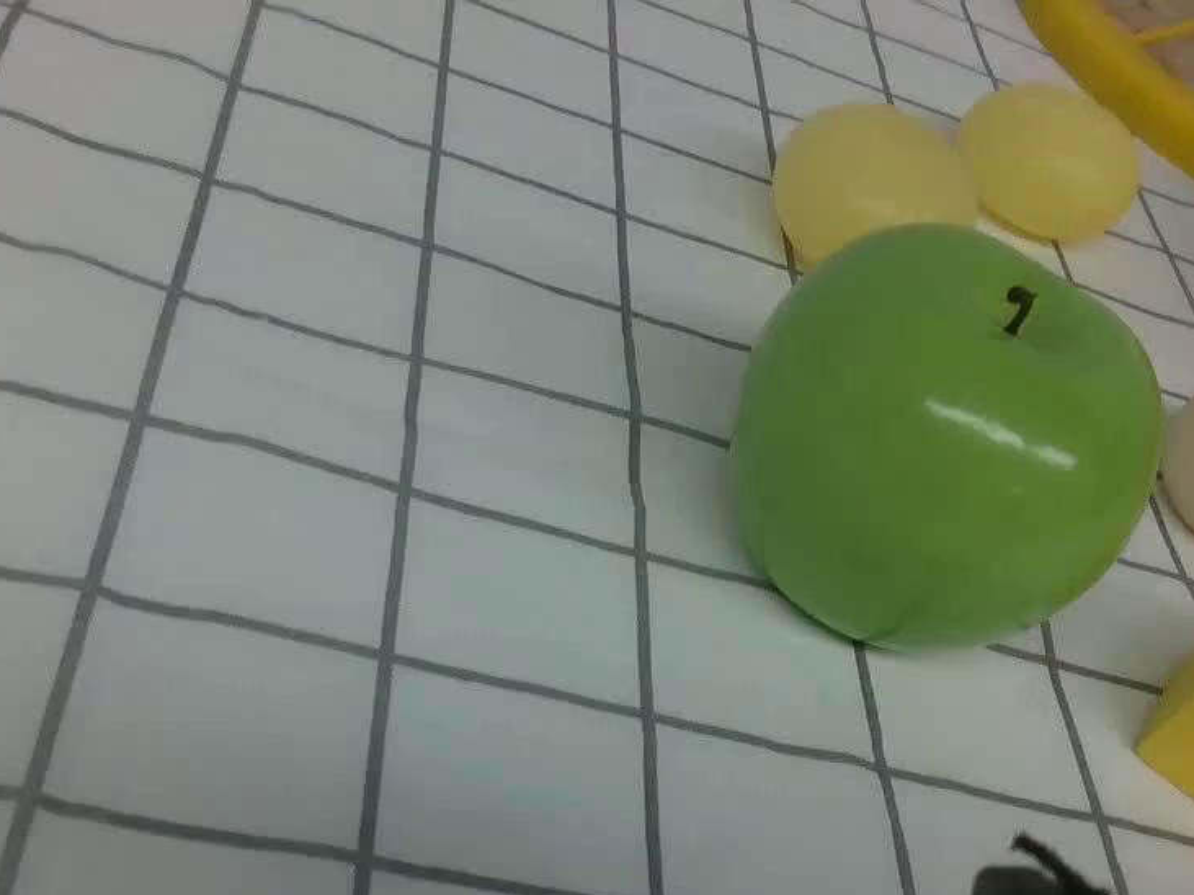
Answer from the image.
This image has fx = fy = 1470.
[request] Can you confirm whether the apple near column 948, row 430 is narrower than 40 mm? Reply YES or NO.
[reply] NO
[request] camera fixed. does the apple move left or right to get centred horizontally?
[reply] left
